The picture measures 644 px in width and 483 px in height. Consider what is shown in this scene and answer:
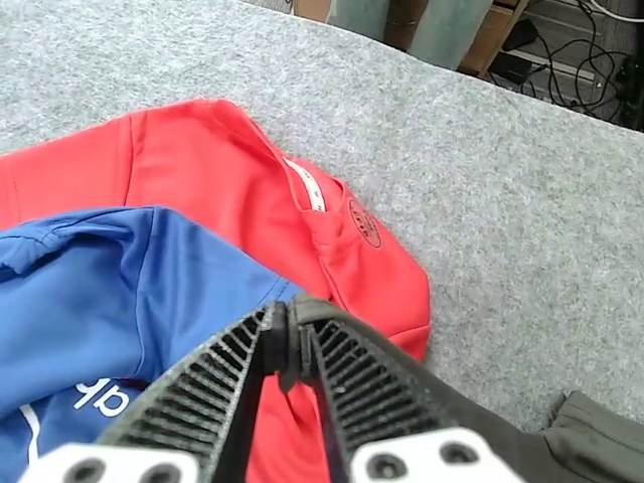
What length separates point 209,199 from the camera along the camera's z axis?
27.9 cm

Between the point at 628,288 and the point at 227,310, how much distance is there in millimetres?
249

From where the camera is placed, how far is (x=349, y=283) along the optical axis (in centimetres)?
23.7

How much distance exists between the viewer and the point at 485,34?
968 mm

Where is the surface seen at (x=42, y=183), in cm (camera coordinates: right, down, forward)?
(-16.9, -3.7, 27.8)

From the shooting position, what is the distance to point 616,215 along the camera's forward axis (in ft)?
0.994

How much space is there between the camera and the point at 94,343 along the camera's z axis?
22.2cm

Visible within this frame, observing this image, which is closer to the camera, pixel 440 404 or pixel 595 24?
pixel 440 404

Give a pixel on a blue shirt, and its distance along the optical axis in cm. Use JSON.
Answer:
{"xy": [92, 292], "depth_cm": 23.3}

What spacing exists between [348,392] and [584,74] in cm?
128.4

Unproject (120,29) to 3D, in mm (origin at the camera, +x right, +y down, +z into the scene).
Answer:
(-148, -157, 335)

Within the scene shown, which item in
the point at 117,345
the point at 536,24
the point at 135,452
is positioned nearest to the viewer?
the point at 135,452

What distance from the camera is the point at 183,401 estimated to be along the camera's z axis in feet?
0.300

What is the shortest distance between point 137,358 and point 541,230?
0.840ft

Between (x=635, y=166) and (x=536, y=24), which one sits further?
(x=536, y=24)

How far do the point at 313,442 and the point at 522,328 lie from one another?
145mm

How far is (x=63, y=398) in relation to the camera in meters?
0.213

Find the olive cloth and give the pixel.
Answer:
[473,413]

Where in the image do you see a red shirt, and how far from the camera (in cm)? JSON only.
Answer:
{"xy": [202, 162], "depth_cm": 29.0}

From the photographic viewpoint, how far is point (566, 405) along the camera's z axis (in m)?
0.263
